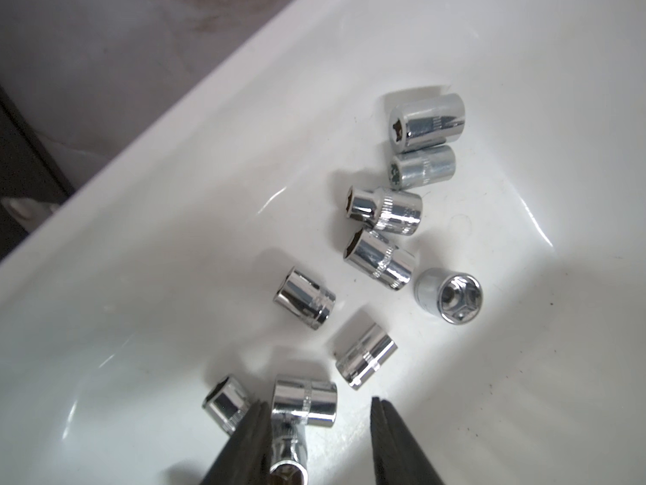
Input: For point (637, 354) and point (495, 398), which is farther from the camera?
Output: point (495, 398)
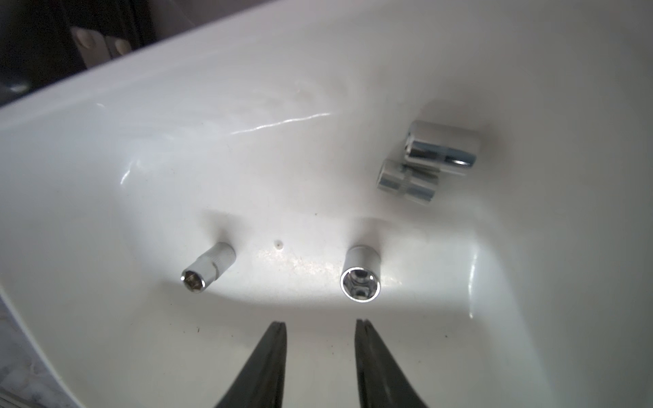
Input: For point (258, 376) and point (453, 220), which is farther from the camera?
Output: point (453, 220)
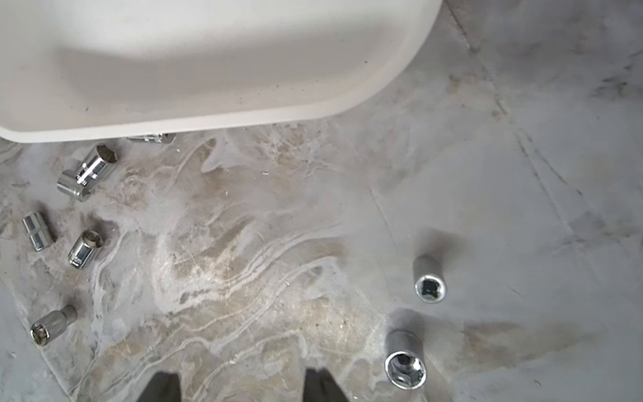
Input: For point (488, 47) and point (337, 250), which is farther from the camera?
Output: point (337, 250)
